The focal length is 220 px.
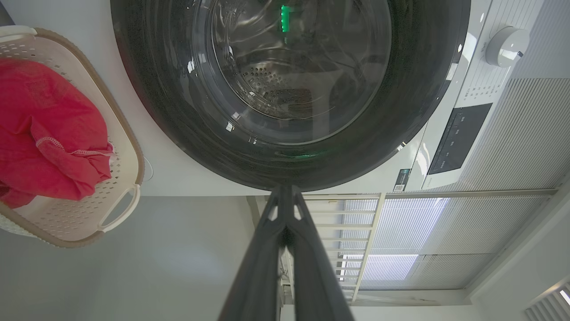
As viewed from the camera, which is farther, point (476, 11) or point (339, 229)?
point (339, 229)

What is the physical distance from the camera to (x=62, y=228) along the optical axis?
1.172 ft

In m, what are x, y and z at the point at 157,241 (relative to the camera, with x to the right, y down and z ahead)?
(-0.424, 0.235, 0.704)

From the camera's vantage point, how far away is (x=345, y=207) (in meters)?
1.751

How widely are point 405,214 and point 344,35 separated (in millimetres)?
1962

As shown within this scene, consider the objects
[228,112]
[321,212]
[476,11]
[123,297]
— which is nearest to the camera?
[476,11]

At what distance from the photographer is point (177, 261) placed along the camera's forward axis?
2.745 feet

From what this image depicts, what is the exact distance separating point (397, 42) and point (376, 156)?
0.587 feet

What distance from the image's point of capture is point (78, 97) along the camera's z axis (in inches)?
12.48

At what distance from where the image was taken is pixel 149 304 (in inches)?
26.48

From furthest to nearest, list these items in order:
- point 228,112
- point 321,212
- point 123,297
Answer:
point 321,212
point 123,297
point 228,112

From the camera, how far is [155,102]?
0.342 m

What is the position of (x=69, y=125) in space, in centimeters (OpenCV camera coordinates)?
(-32.3, -6.7, 30.6)

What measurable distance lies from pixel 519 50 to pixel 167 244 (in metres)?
0.993

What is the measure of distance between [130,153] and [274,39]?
344mm

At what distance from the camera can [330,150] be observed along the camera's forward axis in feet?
1.376

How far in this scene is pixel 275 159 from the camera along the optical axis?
44.2 cm

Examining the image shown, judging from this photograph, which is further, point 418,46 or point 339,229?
point 339,229

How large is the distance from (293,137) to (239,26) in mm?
204

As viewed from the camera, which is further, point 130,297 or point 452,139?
point 130,297

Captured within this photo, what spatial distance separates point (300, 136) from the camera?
425 millimetres

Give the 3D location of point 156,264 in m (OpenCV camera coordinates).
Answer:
(-0.428, 0.310, 0.703)

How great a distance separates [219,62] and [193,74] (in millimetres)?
48
